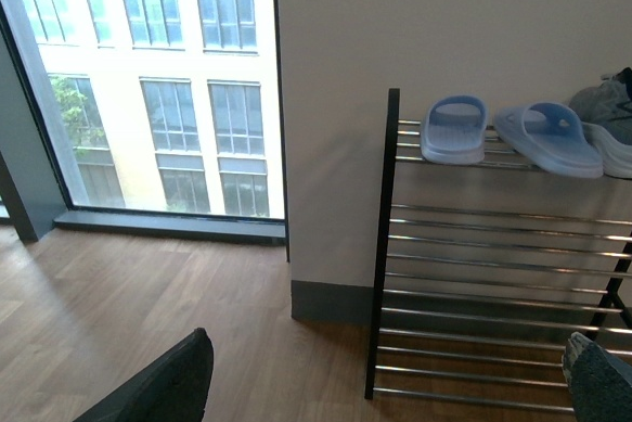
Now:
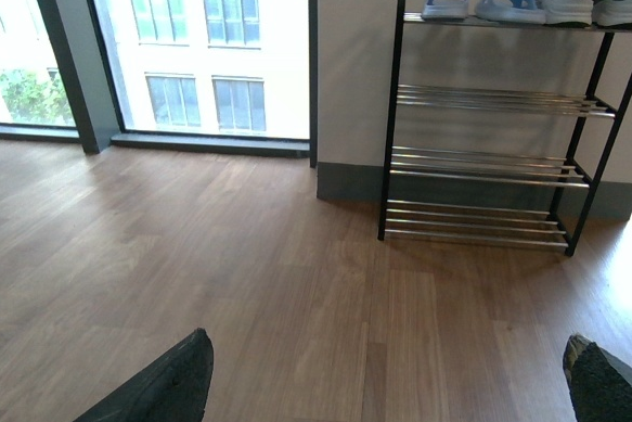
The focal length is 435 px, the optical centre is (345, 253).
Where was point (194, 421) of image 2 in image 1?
on the gripper
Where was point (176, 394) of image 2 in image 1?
on the gripper
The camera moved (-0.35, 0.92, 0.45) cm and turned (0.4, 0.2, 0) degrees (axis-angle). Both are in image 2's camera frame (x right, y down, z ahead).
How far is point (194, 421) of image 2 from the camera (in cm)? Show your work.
Match in image 1: it moves with the camera, so can't triangulate
Depth ≈ 9.0 cm
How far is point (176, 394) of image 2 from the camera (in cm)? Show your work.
Match in image 1: it moves with the camera, so can't triangulate
Depth ≈ 8.2 cm
